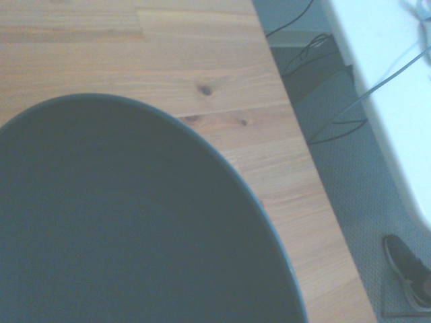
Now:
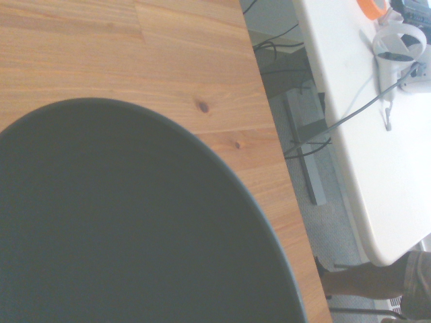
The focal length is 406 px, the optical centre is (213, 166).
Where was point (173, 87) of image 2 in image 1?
[173, 76]
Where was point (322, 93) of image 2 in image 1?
[350, 66]
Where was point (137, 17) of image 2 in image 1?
[137, 20]
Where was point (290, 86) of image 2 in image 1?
[334, 67]
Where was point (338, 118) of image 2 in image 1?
[369, 86]
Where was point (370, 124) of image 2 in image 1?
[415, 92]
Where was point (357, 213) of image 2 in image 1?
[399, 183]
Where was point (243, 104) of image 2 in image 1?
[251, 85]
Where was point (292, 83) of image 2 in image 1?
[335, 64]
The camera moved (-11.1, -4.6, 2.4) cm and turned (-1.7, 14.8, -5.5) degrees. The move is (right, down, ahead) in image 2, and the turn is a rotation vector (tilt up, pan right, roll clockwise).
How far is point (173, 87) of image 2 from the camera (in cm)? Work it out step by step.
In image 1: (173, 76)
Lens distortion: small
Without the rotation = (173, 76) rotated by (1.7, -14.8, 5.5) degrees = (72, 49)
Parallax in x = 72 - 173 = -101 px
Pixels from centre = 72 - 213 = -141 px
Depth = (focal length × move right - pixels from centre × move ahead) / parallax = (406 × (-11.1) - (-141) × 2.4) / (-101) = (-4506.6 - (-338.4)) / (-101) = -4168.2 / (-101) = 41.3 cm
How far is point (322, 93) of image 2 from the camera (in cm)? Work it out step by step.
In image 1: (350, 66)
Lens distortion: small
Without the rotation = (350, 66) rotated by (1.7, -14.8, 5.5) degrees = (250, 67)
Parallax in x = 250 - 322 = -72 px
Pixels from centre = 250 - 213 = 37 px
Depth = (focal length × move right - pixels from centre × move ahead) / parallax = (406 × (-11.1) - 37 × 2.4) / (-72) = (-4506.6 - 88.8) / (-72) = -4595.4 / (-72) = 63.8 cm
